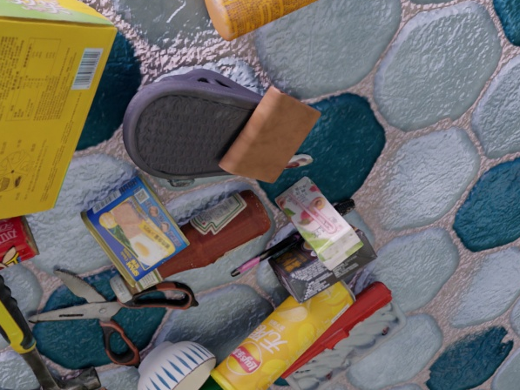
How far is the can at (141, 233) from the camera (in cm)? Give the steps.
Opposite edges: (102, 198), (160, 280)
Physical size across the line of sight ≈ 11.5 cm
Apparent size = √((160 − 102)² + (280 − 198)²) = 100 px
Focal length ≈ 800 px
Depth = focal length × physical size / apparent size = 800 × 11.5 / 100 = 92.0 cm
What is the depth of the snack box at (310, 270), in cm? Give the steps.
Opposite edges: (278, 282), (367, 237)
Physical size across the line of sight ≈ 12.9 cm
Apparent size = √((367 − 278)² + (282 − 237)²) = 100 px
Depth = focal length × physical size / apparent size = 800 × 12.9 / 100 = 103.2 cm
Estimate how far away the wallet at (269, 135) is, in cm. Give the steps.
Opposite edges: (295, 98), (242, 177)
Physical size across the line of sight ≈ 10.4 cm
Apparent size = √((295 − 242)² + (177 − 98)²) = 95 px
Depth = focal length × physical size / apparent size = 800 × 10.4 / 95 = 87.6 cm
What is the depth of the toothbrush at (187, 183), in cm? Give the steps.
Opposite edges: (166, 185), (313, 158)
Physical size across the line of sight ≈ 17.8 cm
Apparent size = √((313 − 166)² + (185 − 158)²) = 149 px
Depth = focal length × physical size / apparent size = 800 × 17.8 / 149 = 95.6 cm
